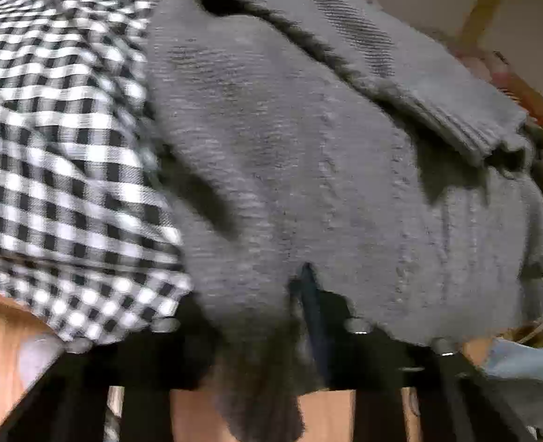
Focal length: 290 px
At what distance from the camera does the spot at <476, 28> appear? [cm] About 102.1 cm
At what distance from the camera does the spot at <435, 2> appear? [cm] About 98.8 cm
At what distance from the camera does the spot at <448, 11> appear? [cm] About 102.1 cm
